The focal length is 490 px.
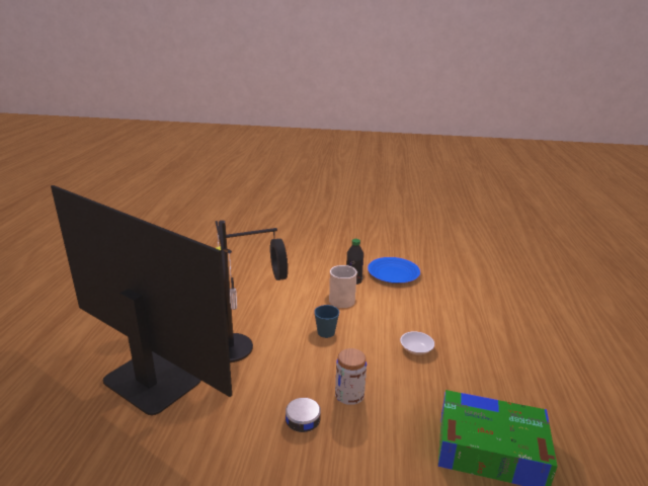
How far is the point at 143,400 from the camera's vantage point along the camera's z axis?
4.054 feet

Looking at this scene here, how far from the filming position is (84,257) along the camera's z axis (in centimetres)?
127.9

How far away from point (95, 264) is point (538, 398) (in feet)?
3.92

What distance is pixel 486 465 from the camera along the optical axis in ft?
3.46

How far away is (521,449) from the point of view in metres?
1.04

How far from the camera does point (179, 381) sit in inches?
51.19

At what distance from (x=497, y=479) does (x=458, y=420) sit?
0.14 meters

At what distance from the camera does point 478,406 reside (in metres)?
1.15

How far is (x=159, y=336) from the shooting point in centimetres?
119.7

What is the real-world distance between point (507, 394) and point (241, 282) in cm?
94.9

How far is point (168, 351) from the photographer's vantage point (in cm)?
119.8

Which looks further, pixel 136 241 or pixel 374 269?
pixel 374 269

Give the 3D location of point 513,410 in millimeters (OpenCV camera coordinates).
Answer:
(439, 388, 1141)

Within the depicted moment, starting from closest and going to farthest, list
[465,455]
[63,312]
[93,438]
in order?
[465,455] → [93,438] → [63,312]

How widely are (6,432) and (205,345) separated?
0.52 meters

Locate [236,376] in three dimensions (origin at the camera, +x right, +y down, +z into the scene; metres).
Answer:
(-0.238, 0.361, 1.337)

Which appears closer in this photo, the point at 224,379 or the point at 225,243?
the point at 224,379
